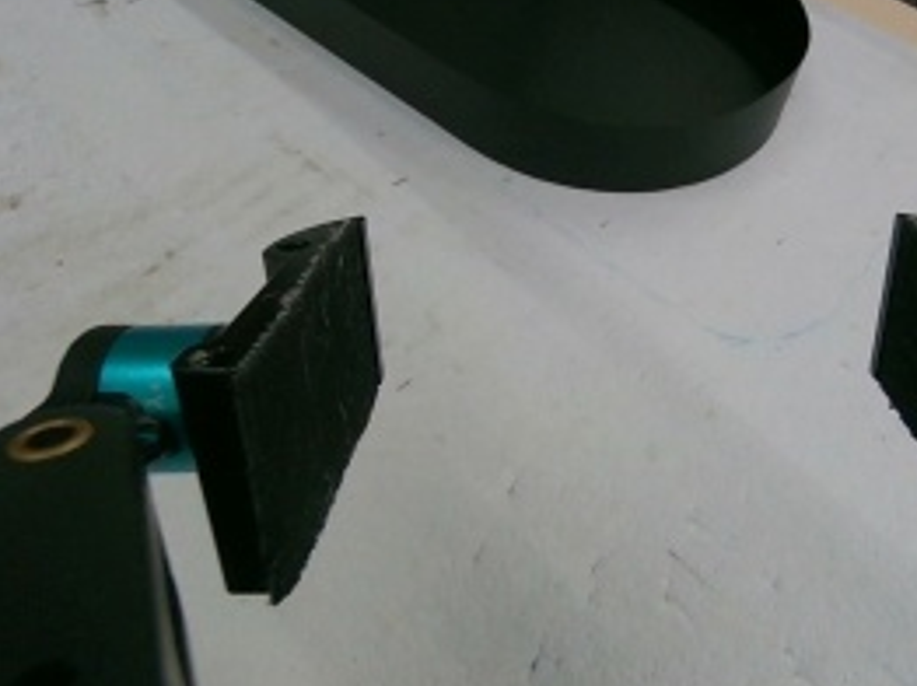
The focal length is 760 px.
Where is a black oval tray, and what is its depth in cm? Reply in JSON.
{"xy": [579, 29], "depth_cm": 32.4}
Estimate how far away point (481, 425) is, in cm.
20.5
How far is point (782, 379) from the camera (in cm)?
22.5
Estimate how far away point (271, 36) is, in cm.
30.0
